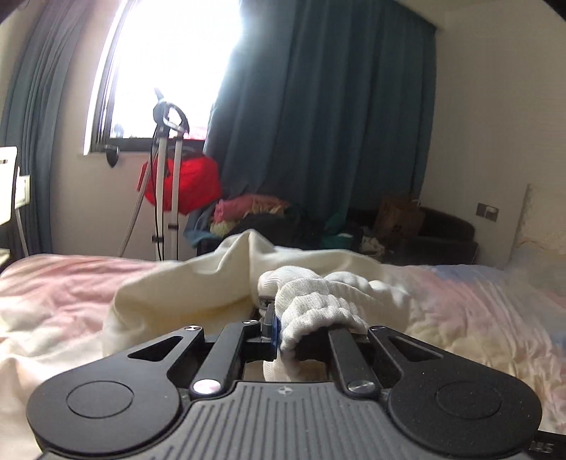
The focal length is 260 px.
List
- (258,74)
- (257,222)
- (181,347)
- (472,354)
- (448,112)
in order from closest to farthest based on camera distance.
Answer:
(181,347) → (472,354) → (257,222) → (258,74) → (448,112)

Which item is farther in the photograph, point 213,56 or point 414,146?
point 414,146

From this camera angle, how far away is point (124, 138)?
124.8cm

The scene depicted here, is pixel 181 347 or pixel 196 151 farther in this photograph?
pixel 196 151

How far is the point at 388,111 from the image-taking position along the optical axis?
152.9cm

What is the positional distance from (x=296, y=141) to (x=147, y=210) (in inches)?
38.46

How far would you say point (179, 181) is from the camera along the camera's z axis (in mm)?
1072

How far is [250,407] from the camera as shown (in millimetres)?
53

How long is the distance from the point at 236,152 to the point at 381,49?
1.251 meters

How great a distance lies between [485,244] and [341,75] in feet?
4.554

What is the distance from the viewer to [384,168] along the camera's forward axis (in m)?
1.676

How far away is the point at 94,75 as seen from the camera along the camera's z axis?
1041mm

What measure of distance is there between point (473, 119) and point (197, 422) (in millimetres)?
2090

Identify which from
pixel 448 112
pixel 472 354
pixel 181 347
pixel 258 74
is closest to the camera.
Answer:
pixel 181 347

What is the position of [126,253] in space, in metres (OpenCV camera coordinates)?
(-1.022, 0.048, 1.460)

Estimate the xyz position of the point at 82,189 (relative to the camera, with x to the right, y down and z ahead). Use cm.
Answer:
(-127.5, -35.6, 126.1)

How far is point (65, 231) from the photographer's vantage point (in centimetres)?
130.5

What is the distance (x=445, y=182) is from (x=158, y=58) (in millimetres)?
2176

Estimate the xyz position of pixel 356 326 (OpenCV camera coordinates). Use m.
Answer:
(0.029, 0.033, 0.103)

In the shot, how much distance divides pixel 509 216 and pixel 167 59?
7.559 ft

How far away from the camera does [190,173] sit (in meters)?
1.093

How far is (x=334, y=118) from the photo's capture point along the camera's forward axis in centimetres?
143.9
